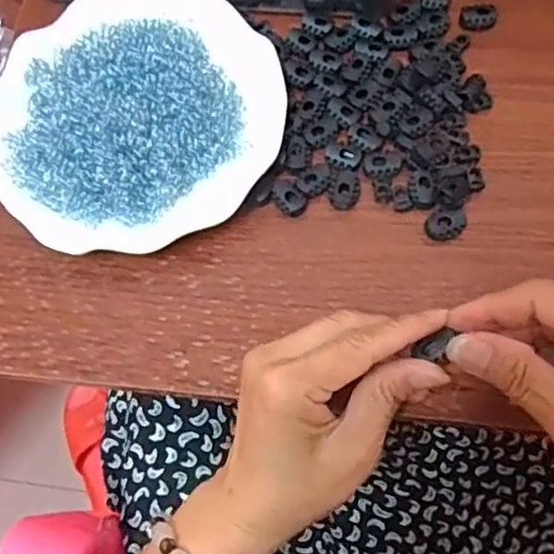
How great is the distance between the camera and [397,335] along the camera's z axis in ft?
0.966

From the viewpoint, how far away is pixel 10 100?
38.6cm

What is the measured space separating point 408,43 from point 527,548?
35.4 cm

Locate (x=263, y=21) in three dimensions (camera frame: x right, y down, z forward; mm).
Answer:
(-10, -170, 426)

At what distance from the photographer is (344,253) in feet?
1.247

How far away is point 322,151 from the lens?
39.1 cm

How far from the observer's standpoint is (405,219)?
14.93 inches

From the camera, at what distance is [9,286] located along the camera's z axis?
1.228 feet

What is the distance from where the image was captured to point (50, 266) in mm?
374

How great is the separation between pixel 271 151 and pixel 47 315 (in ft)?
0.532

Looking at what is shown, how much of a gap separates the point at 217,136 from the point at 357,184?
0.287ft

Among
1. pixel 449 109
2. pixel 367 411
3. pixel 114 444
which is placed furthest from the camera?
pixel 114 444

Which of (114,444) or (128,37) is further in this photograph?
(114,444)

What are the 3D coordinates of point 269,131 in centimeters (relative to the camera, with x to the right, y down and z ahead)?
(-0.5, -8.7, 38.3)

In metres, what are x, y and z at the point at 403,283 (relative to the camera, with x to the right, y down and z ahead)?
(0.070, 0.003, 0.370)

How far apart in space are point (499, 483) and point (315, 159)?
0.297 metres

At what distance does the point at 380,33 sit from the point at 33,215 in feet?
0.803

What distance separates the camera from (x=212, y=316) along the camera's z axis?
367mm

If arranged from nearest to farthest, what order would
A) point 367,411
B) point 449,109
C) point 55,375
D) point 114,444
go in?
point 367,411
point 55,375
point 449,109
point 114,444

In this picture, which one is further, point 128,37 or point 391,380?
point 128,37

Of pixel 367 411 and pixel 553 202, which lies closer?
pixel 367 411

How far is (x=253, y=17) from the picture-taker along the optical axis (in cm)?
42.8

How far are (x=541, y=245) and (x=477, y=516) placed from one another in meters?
0.233
